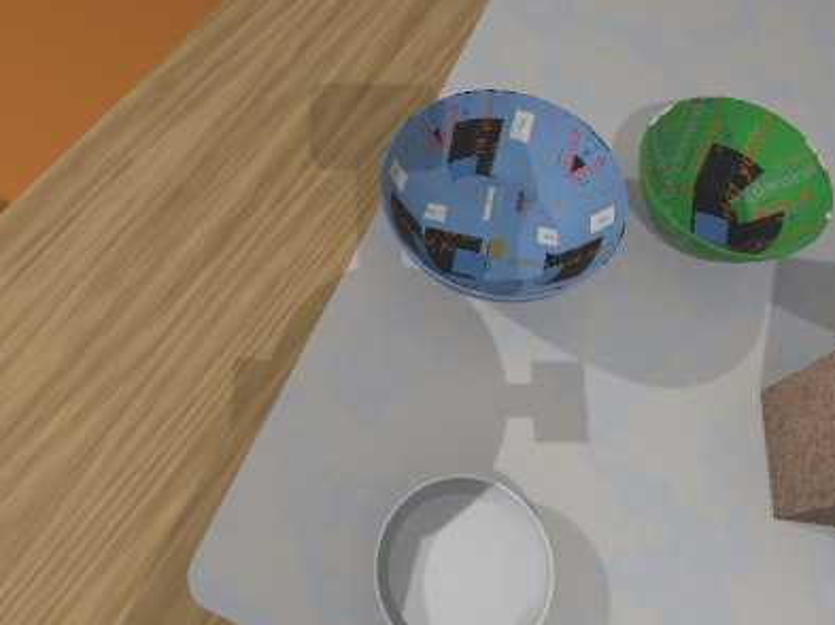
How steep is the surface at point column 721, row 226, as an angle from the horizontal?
~0°.

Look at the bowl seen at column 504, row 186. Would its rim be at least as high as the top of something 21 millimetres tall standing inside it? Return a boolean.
True

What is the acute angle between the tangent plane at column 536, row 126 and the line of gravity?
~25°.

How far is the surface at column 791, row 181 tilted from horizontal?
~63°.

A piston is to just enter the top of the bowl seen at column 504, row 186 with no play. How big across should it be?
~116 millimetres.

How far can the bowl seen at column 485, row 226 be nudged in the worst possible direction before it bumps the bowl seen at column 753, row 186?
~9 millimetres.

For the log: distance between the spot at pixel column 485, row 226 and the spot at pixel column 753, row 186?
~149 millimetres.

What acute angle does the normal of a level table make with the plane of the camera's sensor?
~66°.

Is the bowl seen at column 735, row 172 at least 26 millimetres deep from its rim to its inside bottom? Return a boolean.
True

